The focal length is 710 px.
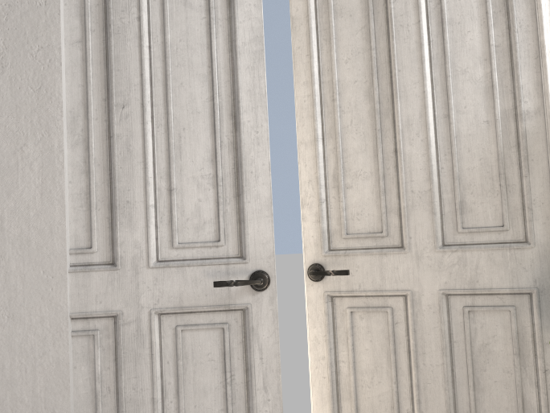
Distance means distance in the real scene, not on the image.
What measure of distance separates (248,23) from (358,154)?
0.73m

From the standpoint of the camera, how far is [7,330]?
271 cm

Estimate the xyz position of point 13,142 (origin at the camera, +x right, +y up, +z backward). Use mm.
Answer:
(-1004, 247, -2739)

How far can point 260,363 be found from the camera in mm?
2717

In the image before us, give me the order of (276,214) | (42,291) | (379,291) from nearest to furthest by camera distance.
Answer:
(42,291), (379,291), (276,214)

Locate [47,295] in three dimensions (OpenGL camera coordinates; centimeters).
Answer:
(-86, -33, -271)

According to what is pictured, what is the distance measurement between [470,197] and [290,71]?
133 feet

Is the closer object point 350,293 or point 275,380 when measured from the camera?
point 275,380

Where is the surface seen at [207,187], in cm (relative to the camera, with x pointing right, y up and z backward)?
(-26, 8, -277)

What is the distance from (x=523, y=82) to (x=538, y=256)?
0.68 m

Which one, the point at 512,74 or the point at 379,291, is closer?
the point at 512,74

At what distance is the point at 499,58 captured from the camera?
2826 millimetres

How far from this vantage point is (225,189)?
2.77 metres

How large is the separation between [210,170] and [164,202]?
22 centimetres

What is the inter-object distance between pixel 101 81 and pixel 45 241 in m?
0.65

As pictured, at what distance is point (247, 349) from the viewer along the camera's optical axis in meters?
2.74

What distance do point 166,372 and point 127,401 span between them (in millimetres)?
174

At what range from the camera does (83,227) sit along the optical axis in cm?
276

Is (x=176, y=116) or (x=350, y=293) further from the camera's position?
(x=350, y=293)

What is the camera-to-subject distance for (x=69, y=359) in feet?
8.88

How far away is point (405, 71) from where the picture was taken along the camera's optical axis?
9.71ft

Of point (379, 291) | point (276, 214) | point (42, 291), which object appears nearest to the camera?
point (42, 291)

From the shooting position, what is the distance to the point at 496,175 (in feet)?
9.28
